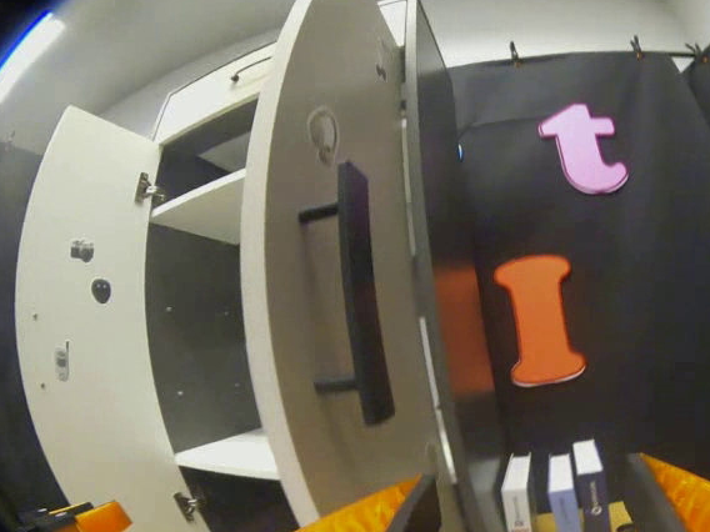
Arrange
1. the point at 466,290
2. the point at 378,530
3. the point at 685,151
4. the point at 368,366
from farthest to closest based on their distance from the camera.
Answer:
1. the point at 685,151
2. the point at 466,290
3. the point at 368,366
4. the point at 378,530

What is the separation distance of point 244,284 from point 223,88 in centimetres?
63.9

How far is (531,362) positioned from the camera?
76.9 cm

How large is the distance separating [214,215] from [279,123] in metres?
0.555

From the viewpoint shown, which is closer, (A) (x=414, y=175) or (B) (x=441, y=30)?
(A) (x=414, y=175)

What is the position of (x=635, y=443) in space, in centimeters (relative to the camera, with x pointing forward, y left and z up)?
(63.0, -58.3, -45.4)

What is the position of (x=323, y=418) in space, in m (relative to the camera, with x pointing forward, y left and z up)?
(0.203, 0.023, -0.091)

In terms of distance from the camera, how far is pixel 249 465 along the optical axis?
540mm

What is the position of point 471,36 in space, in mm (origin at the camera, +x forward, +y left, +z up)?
(1120, -297, 892)

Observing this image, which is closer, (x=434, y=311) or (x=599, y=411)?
(x=434, y=311)

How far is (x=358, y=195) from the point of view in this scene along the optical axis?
229mm

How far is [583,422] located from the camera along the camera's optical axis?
2.283ft

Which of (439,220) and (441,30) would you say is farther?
(441,30)

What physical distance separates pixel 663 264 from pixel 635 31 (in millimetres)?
990

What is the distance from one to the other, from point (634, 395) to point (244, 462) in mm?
794

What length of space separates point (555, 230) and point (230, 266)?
75.1cm

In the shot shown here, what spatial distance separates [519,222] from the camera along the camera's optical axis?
33.14 inches

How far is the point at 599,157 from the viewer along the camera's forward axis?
2.621 feet

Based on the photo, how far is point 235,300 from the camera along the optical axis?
0.912 m

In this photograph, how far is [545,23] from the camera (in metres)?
1.042

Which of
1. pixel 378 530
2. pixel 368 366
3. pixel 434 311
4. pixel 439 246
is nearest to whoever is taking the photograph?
pixel 378 530

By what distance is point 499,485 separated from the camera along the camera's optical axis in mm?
493

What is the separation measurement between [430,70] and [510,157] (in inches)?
15.37
